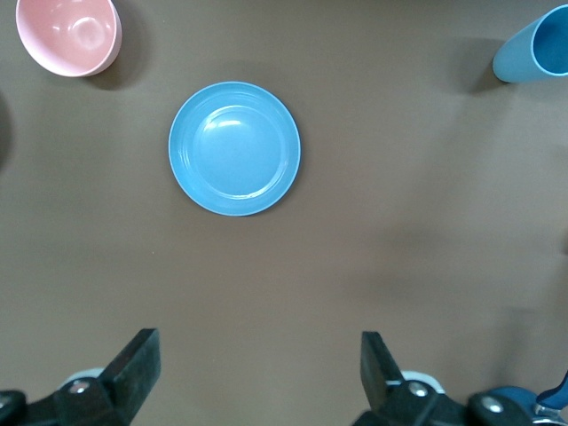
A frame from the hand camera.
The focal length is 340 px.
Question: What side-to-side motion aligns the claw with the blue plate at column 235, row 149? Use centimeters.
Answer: 6.4 cm to the left

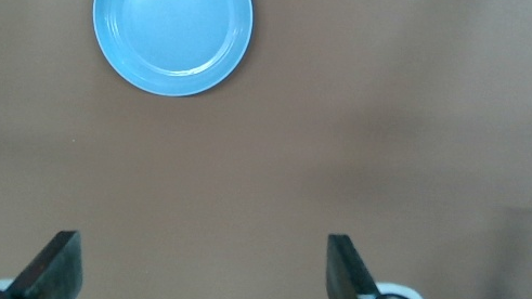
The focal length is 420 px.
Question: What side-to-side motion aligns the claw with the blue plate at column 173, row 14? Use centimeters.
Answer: 6.5 cm to the left

